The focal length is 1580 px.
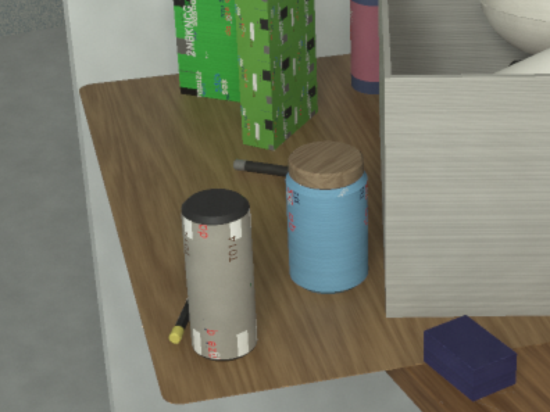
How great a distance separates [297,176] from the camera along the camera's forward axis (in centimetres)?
131.0

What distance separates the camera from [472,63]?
5.361 ft

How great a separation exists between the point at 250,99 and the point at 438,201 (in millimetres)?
363

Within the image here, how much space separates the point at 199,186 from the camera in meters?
1.535

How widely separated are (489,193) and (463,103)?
8.3 cm

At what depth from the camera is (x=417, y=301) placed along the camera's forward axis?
131.3cm

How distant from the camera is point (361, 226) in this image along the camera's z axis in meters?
1.335

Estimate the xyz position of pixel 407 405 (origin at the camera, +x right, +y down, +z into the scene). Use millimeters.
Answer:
(205, 310, 2441)

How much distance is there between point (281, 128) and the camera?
1597 mm

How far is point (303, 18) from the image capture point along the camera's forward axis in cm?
159.1

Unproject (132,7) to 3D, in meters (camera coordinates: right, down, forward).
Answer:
(-0.172, -0.241, 1.952)

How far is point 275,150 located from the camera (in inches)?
62.79

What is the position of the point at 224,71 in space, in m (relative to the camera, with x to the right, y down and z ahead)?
(-0.053, -0.142, 1.683)

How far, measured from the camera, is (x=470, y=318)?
4.136 feet
